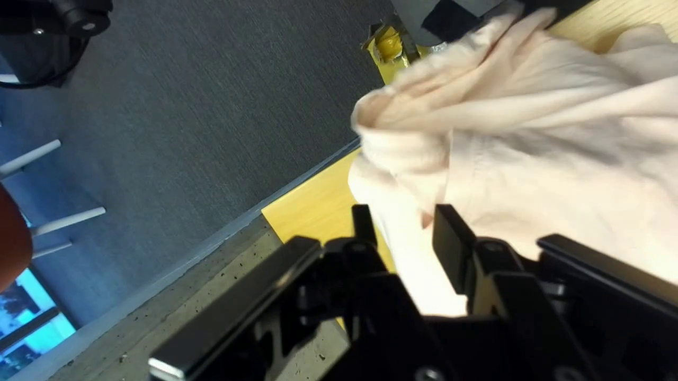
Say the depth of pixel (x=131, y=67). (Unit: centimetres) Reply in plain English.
Along the camera's viewing axis, pixel (x=131, y=67) is 155.8 centimetres out.
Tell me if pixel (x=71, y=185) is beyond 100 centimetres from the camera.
yes
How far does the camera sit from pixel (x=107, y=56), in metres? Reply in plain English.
In camera coordinates, pixel (x=107, y=56) has a depth of 1.586 metres.
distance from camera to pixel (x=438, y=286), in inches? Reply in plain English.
The camera sees pixel (x=438, y=286) at a depth of 12.0 inches.
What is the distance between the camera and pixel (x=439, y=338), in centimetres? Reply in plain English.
Measured from the camera, pixel (x=439, y=338) is 8.8 centimetres away.
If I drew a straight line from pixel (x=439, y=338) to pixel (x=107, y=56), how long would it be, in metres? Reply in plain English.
The real-world distance between pixel (x=439, y=338) and pixel (x=107, y=56) is approximately 1.875 metres.
